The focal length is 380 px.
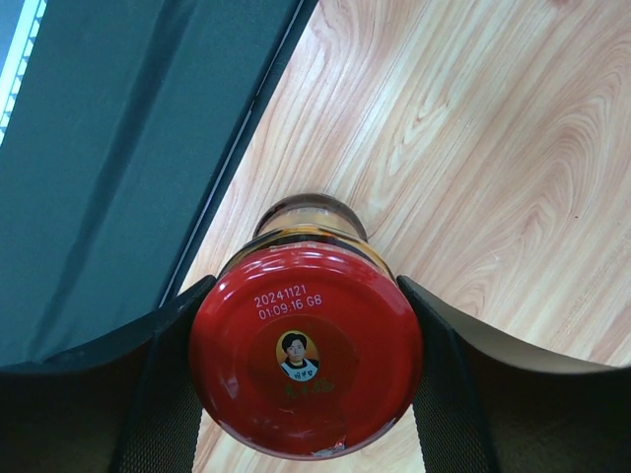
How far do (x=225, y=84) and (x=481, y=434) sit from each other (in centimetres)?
20.5

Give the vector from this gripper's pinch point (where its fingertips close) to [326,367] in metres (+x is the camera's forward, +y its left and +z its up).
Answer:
(-0.046, -0.005, -0.015)

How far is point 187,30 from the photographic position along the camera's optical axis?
20.6cm

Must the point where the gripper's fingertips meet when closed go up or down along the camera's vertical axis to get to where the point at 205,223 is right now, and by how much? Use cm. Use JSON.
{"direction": "up", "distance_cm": 2.7}

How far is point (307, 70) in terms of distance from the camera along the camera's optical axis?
21.5 cm

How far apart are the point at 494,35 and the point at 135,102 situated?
0.205 metres

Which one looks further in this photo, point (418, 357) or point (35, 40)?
point (35, 40)

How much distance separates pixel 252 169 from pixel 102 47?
10.5 centimetres

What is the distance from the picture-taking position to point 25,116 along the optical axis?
217 millimetres

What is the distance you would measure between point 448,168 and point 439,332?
153mm

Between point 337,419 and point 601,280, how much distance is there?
22.2 centimetres

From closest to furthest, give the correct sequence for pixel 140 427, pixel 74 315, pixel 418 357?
pixel 140 427, pixel 418 357, pixel 74 315

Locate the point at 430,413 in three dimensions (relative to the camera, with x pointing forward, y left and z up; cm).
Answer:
(10.2, -3.2, -4.8)

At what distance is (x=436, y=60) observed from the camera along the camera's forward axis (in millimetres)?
213

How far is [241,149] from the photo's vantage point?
225 mm

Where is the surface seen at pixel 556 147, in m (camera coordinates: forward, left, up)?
(0.222, -0.144, 0.051)

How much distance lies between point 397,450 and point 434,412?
202 mm

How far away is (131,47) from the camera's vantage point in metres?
0.208

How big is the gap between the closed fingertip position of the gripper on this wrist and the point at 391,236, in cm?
10.1

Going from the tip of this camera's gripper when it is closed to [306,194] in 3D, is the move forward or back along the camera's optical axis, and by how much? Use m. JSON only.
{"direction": "forward", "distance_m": 0.079}

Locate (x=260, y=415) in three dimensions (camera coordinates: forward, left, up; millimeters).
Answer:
(105, 14, -50)

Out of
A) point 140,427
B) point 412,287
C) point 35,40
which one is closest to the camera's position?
point 140,427

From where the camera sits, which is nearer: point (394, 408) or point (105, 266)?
point (394, 408)

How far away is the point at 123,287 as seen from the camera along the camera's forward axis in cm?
24.1

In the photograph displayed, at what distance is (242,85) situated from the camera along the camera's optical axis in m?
0.215

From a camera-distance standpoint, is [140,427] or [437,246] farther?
[437,246]

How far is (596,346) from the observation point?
0.814 feet
